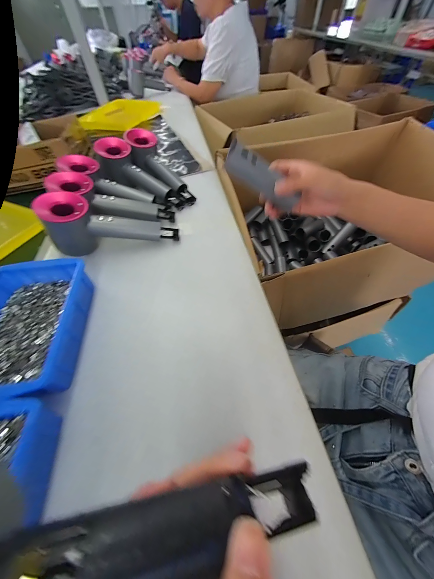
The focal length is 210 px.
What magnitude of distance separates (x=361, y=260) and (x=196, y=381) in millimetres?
401

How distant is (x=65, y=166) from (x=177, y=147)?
39.3 centimetres

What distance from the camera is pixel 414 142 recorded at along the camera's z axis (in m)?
0.609

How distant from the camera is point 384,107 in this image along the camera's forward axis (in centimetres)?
187.2

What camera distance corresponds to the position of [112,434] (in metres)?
0.226

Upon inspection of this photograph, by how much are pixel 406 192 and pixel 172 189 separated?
77.1 centimetres

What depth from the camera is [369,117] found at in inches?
62.54

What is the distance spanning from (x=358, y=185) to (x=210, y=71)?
1.122 metres

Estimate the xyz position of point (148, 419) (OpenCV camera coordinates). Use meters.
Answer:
(-0.083, 0.156, 0.253)

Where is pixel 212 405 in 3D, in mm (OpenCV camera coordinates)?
(-6, 155, 281)

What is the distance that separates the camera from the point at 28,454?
17.9 centimetres

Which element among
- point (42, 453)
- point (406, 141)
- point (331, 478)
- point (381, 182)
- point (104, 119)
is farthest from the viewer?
point (104, 119)

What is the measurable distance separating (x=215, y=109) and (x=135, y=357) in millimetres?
1238

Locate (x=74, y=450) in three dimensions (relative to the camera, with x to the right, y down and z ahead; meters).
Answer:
(-0.140, 0.158, 0.206)

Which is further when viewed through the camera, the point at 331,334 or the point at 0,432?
the point at 331,334

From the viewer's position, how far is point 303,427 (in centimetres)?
25.3

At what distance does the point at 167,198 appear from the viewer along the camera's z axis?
49.5cm

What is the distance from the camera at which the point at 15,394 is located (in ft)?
0.730

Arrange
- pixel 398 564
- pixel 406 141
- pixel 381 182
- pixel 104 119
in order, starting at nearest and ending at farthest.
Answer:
1. pixel 398 564
2. pixel 406 141
3. pixel 381 182
4. pixel 104 119

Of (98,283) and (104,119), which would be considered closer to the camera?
(98,283)

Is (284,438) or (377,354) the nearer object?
(284,438)

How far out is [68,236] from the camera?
0.396m

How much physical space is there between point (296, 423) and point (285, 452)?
0.034 metres
